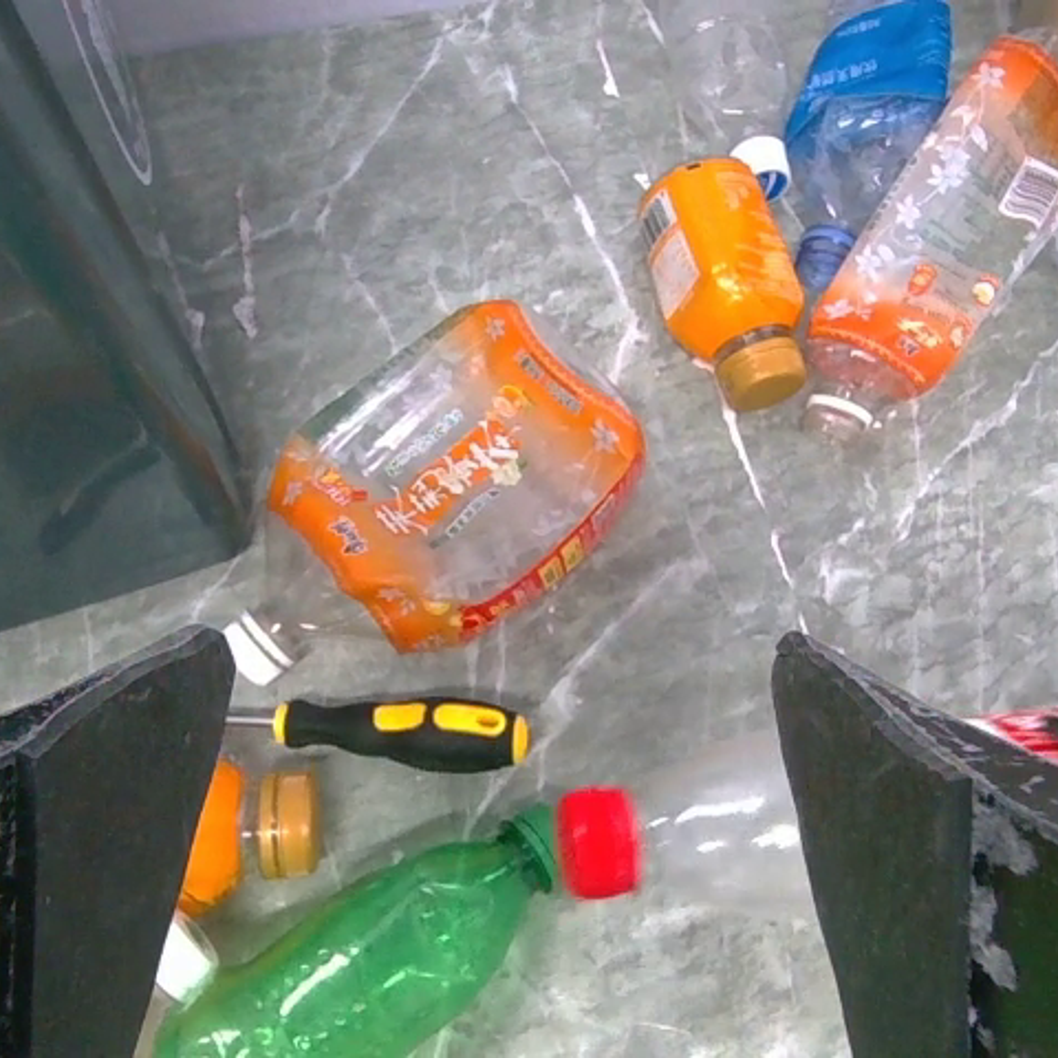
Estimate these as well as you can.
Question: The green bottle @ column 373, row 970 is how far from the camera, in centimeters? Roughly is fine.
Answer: about 32 centimeters

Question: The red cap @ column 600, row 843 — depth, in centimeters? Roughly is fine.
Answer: about 27 centimeters

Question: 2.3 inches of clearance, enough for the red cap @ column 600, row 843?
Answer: yep

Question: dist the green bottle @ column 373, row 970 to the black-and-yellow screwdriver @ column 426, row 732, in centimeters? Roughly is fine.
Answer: about 9 centimeters

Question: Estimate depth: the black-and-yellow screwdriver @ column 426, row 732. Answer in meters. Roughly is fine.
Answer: about 0.37 meters

